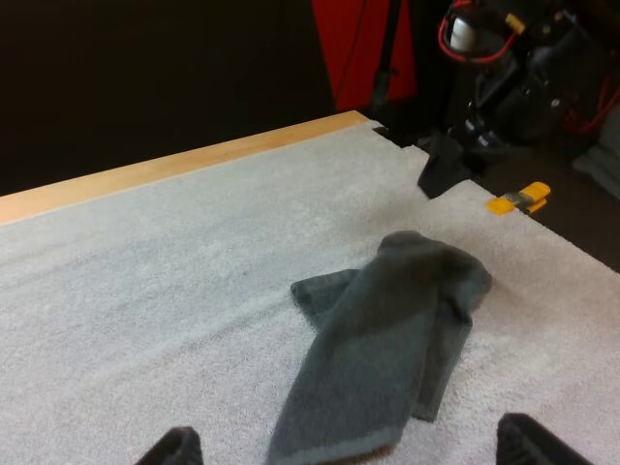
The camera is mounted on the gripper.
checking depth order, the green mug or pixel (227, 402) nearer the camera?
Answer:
Not in view.
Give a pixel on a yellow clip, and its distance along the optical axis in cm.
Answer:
(519, 198), 80.5cm
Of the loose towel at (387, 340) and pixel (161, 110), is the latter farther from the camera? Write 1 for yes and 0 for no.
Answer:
1
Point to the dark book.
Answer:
No dark book in view.
